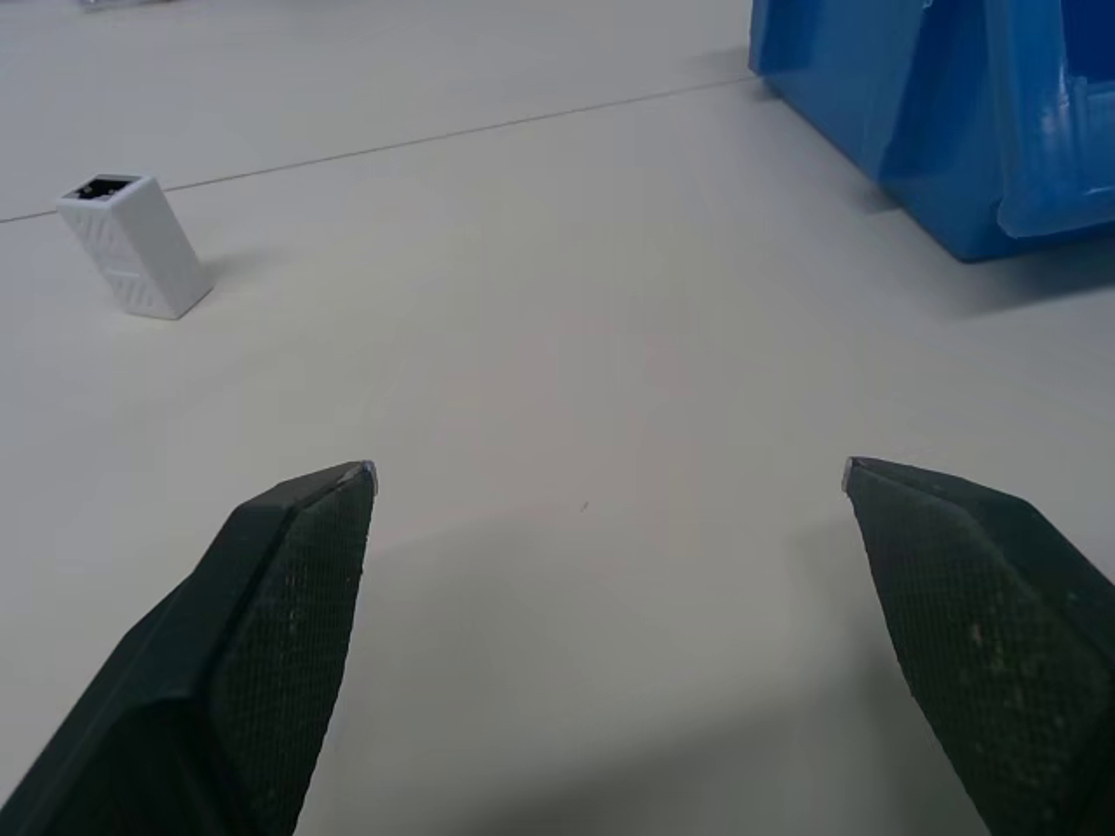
0.043 metres of clearance, enough for the white coupler located at 131,248?
Answer:
Yep
